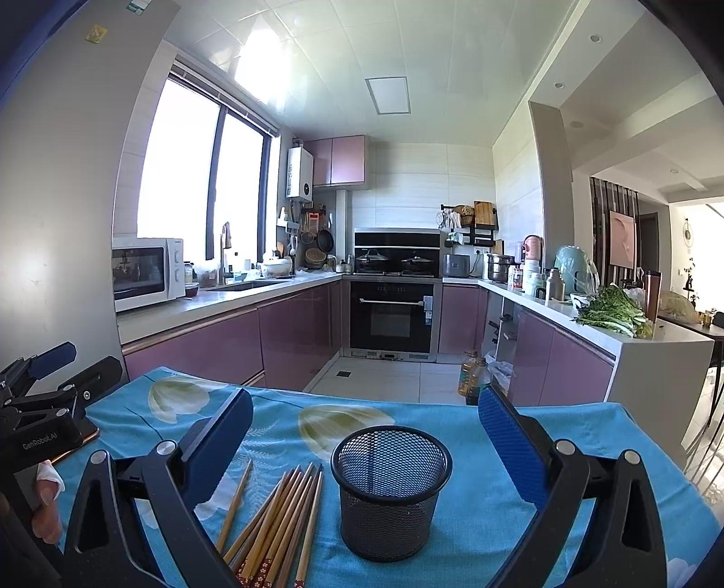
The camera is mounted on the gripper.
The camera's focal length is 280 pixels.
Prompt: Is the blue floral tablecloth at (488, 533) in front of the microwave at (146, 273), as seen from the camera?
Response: yes

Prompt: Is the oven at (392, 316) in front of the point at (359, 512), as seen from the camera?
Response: no

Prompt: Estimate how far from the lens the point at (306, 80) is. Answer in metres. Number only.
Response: 1.436

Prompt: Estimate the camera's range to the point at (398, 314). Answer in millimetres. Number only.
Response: 2469

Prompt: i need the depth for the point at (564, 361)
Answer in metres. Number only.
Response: 0.755

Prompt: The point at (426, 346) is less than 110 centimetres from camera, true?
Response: no

